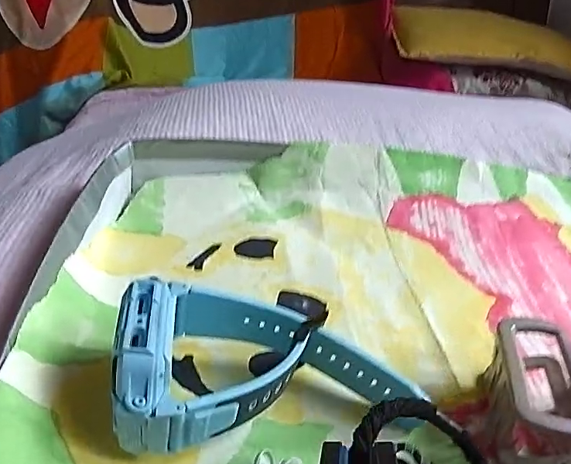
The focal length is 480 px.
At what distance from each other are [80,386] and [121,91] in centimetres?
108.2

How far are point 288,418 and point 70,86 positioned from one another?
1143 millimetres

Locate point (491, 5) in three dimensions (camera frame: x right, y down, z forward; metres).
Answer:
(0.711, -0.885, 1.522)

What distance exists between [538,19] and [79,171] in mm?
1835

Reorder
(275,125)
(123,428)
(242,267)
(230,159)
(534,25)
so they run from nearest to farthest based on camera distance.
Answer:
(123,428) < (242,267) < (230,159) < (275,125) < (534,25)

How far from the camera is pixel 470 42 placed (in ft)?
3.69

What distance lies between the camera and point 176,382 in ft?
0.55

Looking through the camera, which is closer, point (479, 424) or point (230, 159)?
point (479, 424)

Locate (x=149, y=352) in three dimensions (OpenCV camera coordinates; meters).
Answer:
(-0.038, 0.032, 0.126)

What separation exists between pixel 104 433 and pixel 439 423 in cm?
11.2

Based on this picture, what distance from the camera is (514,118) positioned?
0.49m

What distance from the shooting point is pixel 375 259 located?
25.6 cm

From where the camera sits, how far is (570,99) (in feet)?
3.77

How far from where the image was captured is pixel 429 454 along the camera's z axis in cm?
14.7

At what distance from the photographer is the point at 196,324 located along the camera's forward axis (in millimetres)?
170

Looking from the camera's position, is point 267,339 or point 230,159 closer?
point 267,339

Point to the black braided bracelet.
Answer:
(425, 455)

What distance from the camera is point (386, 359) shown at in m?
0.19
